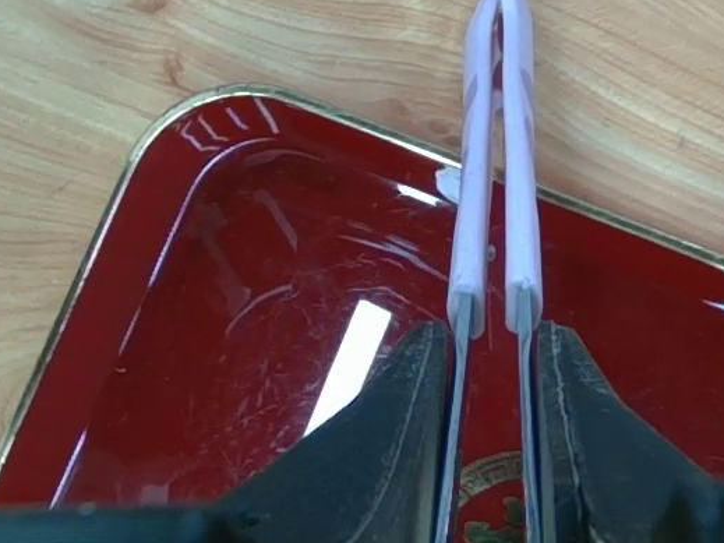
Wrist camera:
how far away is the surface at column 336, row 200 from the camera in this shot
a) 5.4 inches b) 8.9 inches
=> b)
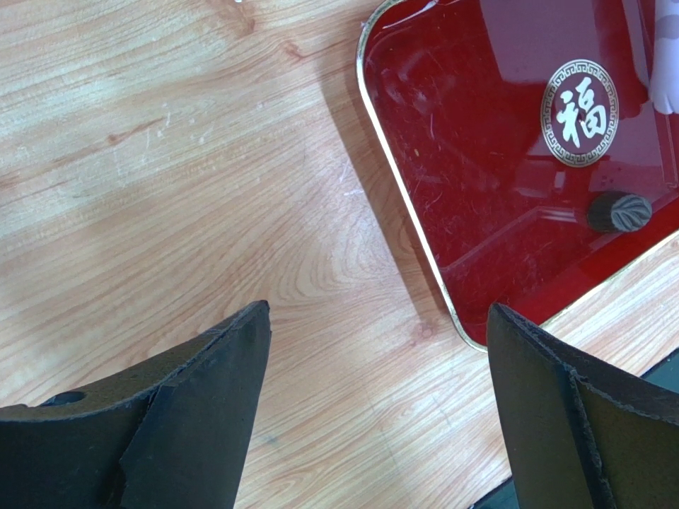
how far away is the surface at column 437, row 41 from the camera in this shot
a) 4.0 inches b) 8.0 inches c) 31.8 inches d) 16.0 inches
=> b)
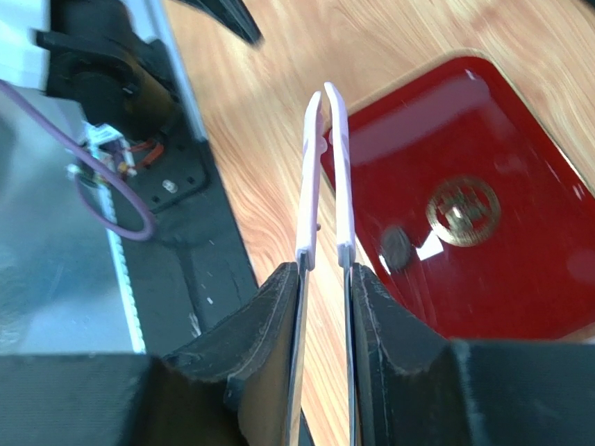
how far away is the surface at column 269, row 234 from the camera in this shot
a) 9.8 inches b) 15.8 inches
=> b)
